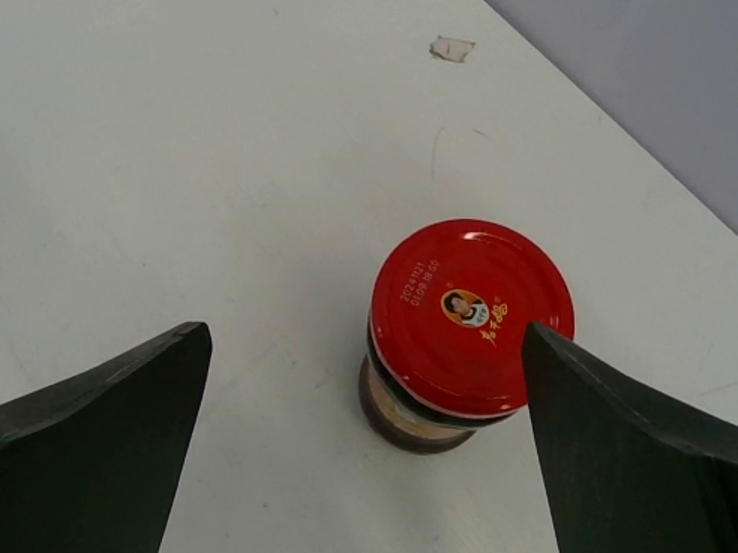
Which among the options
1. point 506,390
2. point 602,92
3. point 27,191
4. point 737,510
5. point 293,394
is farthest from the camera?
point 602,92

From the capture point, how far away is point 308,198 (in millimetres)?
350

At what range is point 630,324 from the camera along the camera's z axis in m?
0.33

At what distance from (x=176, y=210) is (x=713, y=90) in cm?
31.4

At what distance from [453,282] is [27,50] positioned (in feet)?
1.15

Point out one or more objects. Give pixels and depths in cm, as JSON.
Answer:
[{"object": "red lid", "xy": [471, 312], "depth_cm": 18.3}]

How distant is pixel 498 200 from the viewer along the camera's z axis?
0.36m

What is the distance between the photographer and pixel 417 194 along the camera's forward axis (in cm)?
35.5

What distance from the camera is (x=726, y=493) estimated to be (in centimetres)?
6.1

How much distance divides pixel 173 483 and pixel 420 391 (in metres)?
0.08

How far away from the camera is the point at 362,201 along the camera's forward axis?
0.35 metres

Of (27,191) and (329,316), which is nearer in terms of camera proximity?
(329,316)

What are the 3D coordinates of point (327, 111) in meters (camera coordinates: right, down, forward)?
(-0.026, -0.105, 0.375)

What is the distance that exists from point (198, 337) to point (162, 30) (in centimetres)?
31.9

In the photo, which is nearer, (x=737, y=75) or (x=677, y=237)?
(x=737, y=75)

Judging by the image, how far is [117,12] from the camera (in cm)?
39.9

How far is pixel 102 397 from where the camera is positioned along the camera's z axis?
3.87 inches

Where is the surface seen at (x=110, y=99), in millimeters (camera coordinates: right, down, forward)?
(-162, -111, 371)
